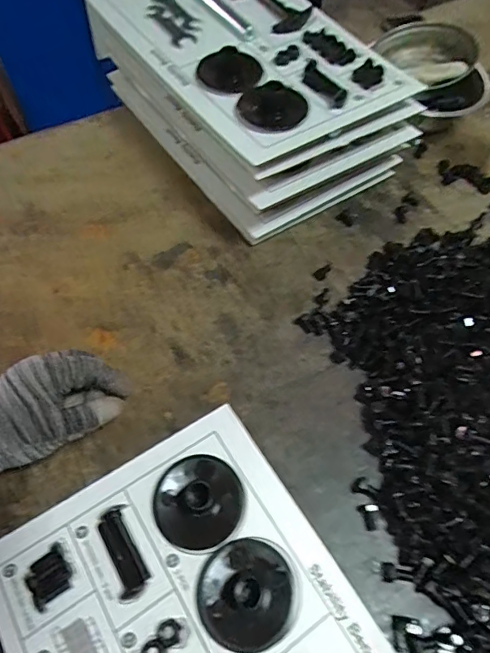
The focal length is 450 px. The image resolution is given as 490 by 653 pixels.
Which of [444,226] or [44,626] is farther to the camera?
[444,226]

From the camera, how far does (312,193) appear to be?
20.13 inches

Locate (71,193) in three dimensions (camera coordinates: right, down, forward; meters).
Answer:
(-0.208, -0.160, 0.538)

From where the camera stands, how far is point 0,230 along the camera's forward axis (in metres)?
0.513

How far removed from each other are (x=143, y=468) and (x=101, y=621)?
109 millimetres

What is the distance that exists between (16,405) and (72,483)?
0.088 m

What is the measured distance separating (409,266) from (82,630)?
436mm

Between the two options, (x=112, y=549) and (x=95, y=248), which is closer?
(x=112, y=549)

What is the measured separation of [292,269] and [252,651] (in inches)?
13.77

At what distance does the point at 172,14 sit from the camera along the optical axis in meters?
0.526

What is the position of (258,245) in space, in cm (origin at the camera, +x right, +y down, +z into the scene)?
(1.5, -9.2, 51.1)

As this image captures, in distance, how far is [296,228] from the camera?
1.729 feet

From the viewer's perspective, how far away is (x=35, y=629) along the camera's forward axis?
0.317 metres

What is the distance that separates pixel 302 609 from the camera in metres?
0.330

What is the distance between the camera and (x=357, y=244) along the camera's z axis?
521 millimetres

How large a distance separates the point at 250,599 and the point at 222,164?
413 millimetres

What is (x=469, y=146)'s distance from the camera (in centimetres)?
61.5

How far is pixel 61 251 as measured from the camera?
0.500 meters

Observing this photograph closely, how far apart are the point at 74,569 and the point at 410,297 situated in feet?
1.218

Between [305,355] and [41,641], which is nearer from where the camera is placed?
[41,641]

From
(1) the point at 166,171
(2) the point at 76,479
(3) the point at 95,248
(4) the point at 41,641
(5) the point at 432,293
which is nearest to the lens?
(4) the point at 41,641

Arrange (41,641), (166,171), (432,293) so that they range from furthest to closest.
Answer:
(166,171) → (432,293) → (41,641)

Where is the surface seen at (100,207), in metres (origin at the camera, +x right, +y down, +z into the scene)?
(-0.169, -0.139, 0.526)
